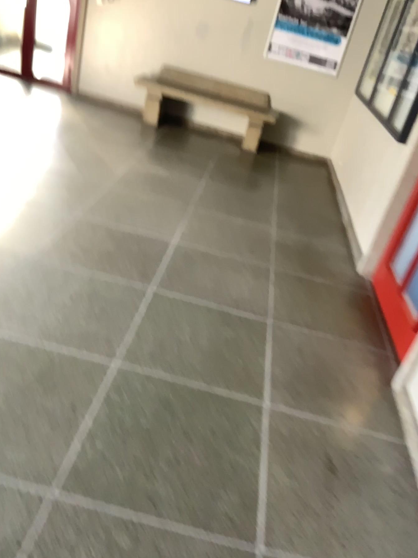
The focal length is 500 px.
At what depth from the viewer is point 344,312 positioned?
3114 millimetres

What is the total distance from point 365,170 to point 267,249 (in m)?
1.44

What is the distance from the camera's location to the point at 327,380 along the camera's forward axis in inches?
97.3

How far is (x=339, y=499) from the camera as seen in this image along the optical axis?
73.2 inches

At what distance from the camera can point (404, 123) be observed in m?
3.61

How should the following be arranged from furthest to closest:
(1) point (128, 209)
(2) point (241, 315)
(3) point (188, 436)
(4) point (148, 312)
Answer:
(1) point (128, 209) > (2) point (241, 315) > (4) point (148, 312) > (3) point (188, 436)

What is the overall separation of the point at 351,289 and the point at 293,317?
2.33ft

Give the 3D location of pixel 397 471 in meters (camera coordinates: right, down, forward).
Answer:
(0.77, 0.78, 2.05)

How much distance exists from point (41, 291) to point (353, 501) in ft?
5.67

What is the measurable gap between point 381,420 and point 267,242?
1776 millimetres

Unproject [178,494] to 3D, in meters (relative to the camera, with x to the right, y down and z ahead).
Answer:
(-0.10, 0.74, 1.73)

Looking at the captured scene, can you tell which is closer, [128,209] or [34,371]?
[34,371]

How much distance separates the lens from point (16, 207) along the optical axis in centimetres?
333

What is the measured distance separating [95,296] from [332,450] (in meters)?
1.38

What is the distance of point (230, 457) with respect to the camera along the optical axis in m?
1.92

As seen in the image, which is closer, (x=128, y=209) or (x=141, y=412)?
(x=141, y=412)

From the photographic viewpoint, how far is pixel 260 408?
86.3 inches

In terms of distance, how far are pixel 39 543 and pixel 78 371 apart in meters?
0.75

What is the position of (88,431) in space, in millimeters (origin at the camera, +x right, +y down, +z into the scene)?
(-448, 565, 1867)

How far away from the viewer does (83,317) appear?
2.45 meters

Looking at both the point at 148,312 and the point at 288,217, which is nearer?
the point at 148,312

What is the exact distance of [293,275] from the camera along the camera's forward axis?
340cm

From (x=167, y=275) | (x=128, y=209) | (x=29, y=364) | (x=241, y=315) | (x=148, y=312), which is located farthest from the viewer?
(x=128, y=209)
